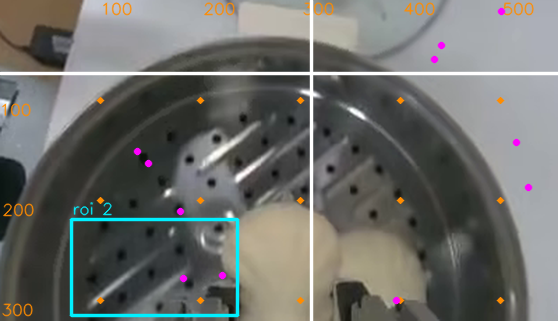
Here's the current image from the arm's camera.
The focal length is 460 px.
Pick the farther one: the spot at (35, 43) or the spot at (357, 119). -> The spot at (35, 43).
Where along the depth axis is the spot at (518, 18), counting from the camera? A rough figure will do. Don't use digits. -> Fifty-four centimetres.
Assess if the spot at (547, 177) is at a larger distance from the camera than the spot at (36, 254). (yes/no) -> Yes.
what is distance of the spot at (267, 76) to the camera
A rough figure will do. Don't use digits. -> Thirty-one centimetres.
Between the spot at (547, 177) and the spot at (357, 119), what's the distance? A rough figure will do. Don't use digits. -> Thirty-one centimetres.
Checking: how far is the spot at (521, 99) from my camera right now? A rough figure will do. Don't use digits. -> Fifty-three centimetres.
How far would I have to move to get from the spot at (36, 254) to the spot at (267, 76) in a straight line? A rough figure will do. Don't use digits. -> Eighteen centimetres.
